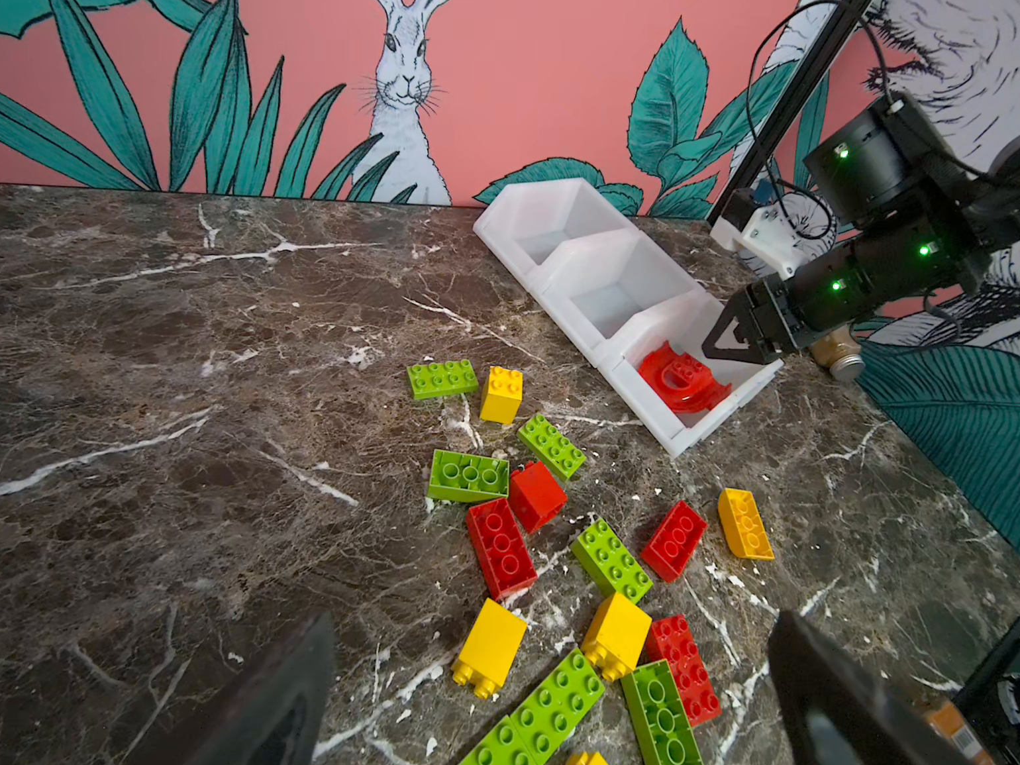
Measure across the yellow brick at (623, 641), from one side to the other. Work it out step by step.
Real span ≈ 3.9 cm
Edge pixels: (591, 626), (641, 650)
Span in pixels = √((641 − 591)² + (650 − 626)²) = 55 px
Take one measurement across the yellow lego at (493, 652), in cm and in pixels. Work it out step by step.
Real span ≈ 3.2 cm
Edge pixels: (467, 639), (513, 662)
Span in pixels = √((513 − 467)² + (662 − 639)²) = 51 px
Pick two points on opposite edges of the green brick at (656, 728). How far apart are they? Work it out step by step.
Real span ≈ 3.8 cm
Edge pixels: (636, 735), (687, 719)
Span in pixels = √((687 − 636)² + (735 − 719)²) = 53 px
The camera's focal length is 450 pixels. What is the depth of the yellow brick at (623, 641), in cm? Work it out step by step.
Depth = focal length × real span ÷ span in pixels = 450 × 3.9 ÷ 55 = 31.9 cm
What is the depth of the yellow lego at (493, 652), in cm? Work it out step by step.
Depth = focal length × real span ÷ span in pixels = 450 × 3.2 ÷ 51 = 28.2 cm
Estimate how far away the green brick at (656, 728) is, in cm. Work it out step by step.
Depth = focal length × real span ÷ span in pixels = 450 × 3.8 ÷ 53 = 32.3 cm
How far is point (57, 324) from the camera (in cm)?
35.1
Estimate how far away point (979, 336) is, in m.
0.630
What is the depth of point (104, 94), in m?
0.426
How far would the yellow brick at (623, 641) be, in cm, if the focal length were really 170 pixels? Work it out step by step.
Depth = focal length × real span ÷ span in pixels = 170 × 3.9 ÷ 55 = 12.1 cm
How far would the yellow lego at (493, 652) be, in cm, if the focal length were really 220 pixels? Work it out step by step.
Depth = focal length × real span ÷ span in pixels = 220 × 3.2 ÷ 51 = 13.8 cm
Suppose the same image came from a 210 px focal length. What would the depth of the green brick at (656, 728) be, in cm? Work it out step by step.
Depth = focal length × real span ÷ span in pixels = 210 × 3.8 ÷ 53 = 15.1 cm
